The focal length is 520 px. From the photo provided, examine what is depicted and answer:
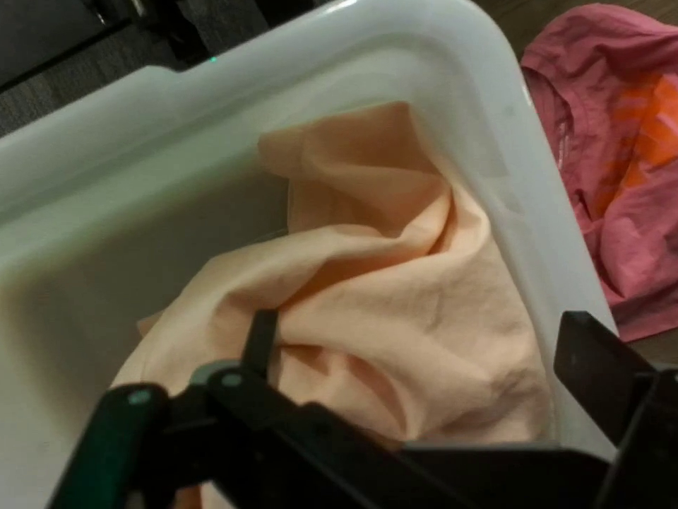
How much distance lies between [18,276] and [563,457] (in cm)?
25.8

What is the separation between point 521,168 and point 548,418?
11.0cm

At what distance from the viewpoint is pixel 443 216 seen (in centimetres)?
21.0

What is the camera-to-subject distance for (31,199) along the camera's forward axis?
0.547ft

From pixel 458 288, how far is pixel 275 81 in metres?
0.10

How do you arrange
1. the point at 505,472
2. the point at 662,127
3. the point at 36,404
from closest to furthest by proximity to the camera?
the point at 505,472
the point at 36,404
the point at 662,127

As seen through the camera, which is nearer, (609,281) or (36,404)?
(36,404)

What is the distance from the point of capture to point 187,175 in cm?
23.8

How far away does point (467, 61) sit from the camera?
15.4 cm

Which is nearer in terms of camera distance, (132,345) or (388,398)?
(388,398)

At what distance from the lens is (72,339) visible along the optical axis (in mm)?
266

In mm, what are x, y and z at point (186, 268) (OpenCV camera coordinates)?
(-78, 7, 264)

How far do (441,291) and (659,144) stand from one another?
401mm

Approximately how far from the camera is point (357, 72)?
0.17 metres

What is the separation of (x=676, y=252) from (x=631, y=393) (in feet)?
1.48

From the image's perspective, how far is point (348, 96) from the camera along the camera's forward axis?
0.19 m

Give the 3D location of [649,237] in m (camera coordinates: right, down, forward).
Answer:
(0.291, -0.016, 0.496)

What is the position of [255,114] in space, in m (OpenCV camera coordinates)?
(-0.030, -0.051, 0.187)

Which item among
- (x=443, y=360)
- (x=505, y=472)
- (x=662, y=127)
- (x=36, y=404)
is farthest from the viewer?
(x=662, y=127)

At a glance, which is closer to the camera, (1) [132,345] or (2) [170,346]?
(2) [170,346]

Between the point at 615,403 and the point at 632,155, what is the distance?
457mm

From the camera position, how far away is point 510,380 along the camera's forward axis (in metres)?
0.20

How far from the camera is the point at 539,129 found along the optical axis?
6.28 inches
